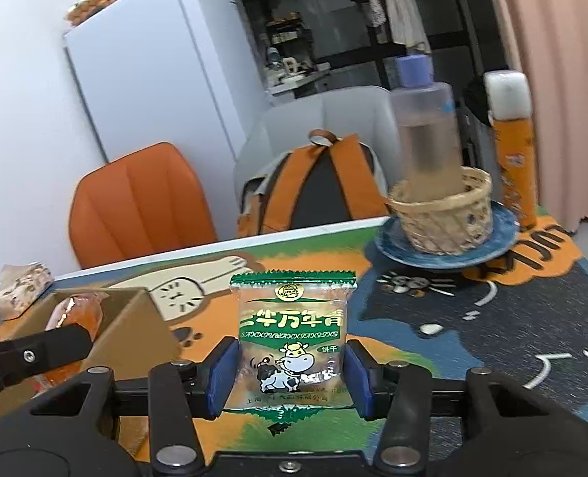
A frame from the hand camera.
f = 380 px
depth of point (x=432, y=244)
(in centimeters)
Estimated at 37.4 centimeters.
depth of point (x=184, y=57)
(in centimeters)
Estimated at 106.1 centimeters.
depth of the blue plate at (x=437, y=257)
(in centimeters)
Estimated at 35.9 centimeters.
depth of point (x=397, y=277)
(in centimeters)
Estimated at 40.0 centimeters.
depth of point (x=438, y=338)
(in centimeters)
Estimated at 30.2 centimeters.
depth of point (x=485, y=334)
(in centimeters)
Estimated at 28.7 centimeters.
